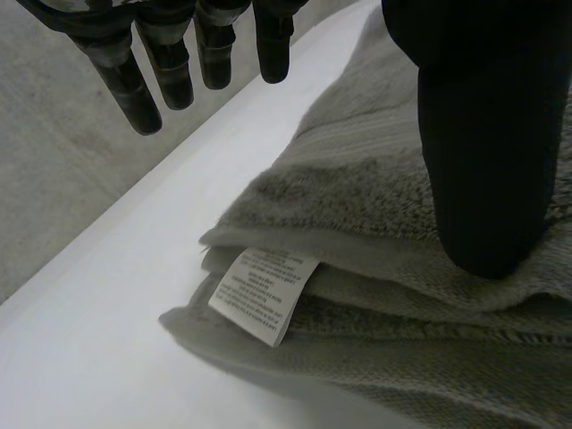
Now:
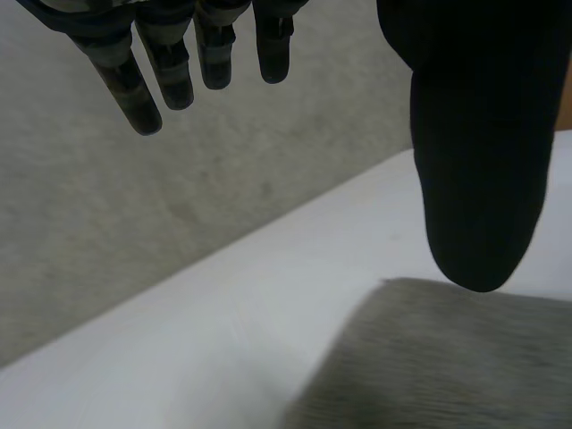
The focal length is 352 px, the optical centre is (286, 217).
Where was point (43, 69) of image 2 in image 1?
out of view
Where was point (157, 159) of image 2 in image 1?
[34, 87]
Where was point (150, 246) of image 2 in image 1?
[66, 187]
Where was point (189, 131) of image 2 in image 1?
[61, 46]
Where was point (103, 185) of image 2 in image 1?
out of view
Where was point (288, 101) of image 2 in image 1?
out of view
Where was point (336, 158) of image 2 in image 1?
[246, 45]
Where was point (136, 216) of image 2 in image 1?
[36, 158]
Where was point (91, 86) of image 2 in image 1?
out of view
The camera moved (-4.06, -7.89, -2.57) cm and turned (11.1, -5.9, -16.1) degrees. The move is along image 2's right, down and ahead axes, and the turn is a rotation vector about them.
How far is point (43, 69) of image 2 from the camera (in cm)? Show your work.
In image 1: out of view, so can't triangulate
Depth ≈ 54.3 cm
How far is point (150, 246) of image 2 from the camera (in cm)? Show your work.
In image 1: (66, 187)
Lens distortion: small
Corrected for the turn = (66, 187) rotated by (-11.1, 5.9, 16.1) degrees = (122, 203)
Shift in y = 203 − 246 = -43 px
Pixels from centre = 203 − 217 = -14 px
Depth = (focal length × move down − pixels from centre × move ahead) ÷ shift = (352 × (-7.89) − (-14) × (-2.57)) ÷ (-43) = (-2777.28 − 35.98) ÷ (-43) = -2813.26 ÷ (-43) = 65.4 cm
